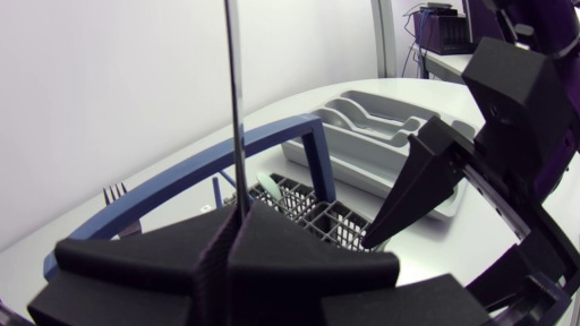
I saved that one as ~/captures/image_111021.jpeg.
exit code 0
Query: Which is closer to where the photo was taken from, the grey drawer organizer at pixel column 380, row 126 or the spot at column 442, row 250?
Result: The spot at column 442, row 250.
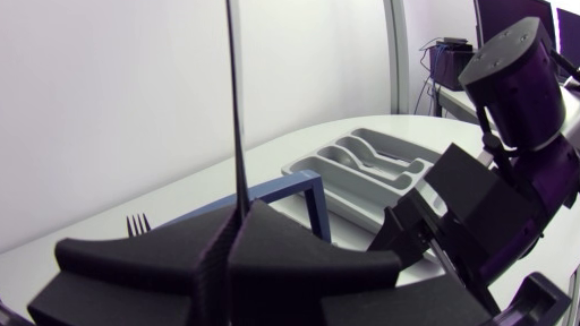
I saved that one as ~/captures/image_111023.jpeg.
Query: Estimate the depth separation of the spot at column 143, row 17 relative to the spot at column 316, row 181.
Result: 25.5 centimeters.
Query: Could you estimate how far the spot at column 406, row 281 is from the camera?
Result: 31.5 centimeters.
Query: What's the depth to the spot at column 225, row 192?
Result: 57.5 centimeters.
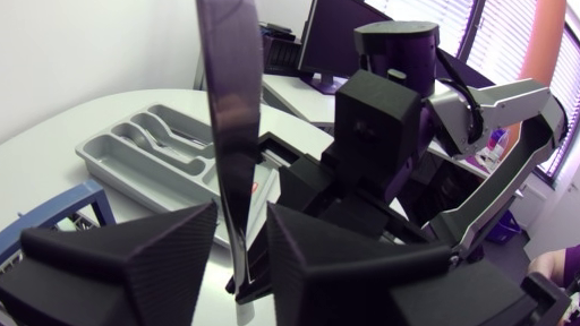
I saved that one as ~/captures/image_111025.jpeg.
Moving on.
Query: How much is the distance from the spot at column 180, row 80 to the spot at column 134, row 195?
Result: 90.0 centimeters.
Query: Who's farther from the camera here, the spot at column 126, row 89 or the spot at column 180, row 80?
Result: The spot at column 180, row 80.
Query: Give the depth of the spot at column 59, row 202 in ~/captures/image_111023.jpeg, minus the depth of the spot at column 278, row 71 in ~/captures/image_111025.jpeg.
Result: -86.5 centimeters.
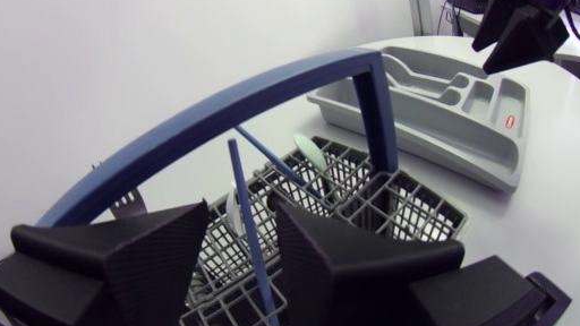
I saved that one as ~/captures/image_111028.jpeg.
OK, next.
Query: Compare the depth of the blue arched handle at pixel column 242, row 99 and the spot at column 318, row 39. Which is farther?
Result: The spot at column 318, row 39.
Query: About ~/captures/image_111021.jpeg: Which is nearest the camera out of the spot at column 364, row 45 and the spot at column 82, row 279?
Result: The spot at column 82, row 279.
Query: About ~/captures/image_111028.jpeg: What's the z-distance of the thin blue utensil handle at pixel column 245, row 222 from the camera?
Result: 11.3 centimeters.
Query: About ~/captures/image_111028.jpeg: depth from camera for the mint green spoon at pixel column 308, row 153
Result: 18.0 centimeters.
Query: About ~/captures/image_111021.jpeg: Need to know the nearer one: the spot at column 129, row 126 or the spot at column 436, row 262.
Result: The spot at column 436, row 262.
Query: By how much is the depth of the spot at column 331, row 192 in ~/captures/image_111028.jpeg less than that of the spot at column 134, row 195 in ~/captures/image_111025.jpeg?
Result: 20.7 centimeters.
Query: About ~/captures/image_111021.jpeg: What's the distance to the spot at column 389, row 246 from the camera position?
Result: 31.2 centimeters.
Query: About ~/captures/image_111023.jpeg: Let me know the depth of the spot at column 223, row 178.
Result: 63.7 centimeters.
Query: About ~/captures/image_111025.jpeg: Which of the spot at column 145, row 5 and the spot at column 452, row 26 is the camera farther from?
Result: The spot at column 452, row 26.
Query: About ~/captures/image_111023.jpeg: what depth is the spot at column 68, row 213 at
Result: 47.1 centimeters.
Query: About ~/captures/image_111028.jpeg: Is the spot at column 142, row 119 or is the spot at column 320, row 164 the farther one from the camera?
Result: The spot at column 142, row 119.
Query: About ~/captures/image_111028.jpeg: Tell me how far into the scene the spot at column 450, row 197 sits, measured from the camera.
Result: 26.6 centimeters.
